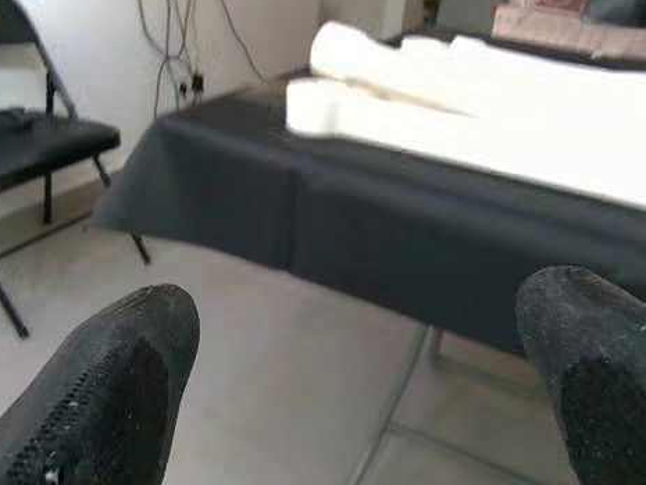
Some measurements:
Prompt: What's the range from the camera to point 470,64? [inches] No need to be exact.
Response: ~27 in

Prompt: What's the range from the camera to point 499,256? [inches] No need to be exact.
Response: ~16 in

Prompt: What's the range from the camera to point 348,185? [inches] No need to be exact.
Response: ~17 in

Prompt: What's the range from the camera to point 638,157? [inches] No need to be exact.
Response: ~17 in

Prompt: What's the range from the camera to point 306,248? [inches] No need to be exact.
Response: ~19 in

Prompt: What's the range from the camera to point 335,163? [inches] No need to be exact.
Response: ~18 in

